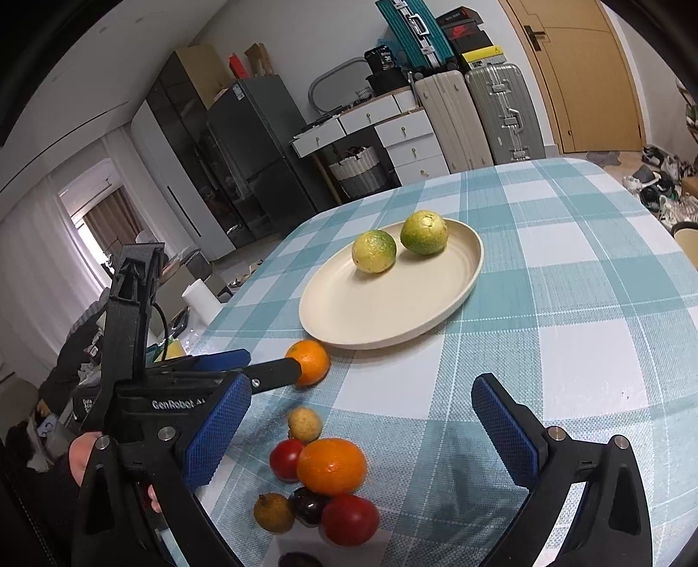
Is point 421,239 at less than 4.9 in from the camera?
no
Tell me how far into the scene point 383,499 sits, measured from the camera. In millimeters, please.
132 mm
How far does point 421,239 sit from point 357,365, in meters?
0.156 m
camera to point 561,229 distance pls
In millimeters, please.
247 mm
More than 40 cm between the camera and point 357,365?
no
